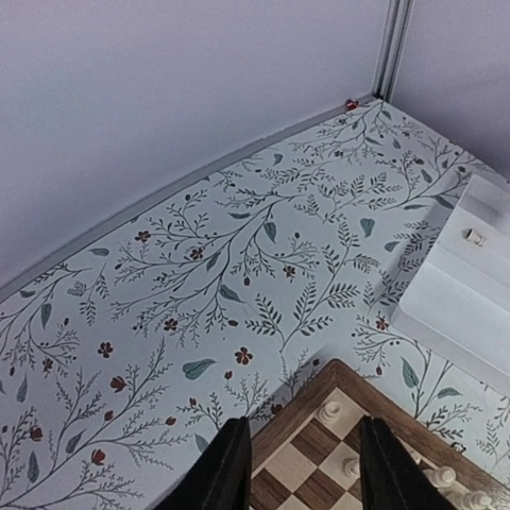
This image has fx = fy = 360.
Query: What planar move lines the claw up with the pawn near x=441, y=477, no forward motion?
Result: Roughly 9.6 cm right and 14.8 cm down.
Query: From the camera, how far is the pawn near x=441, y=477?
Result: 21.0 cm.
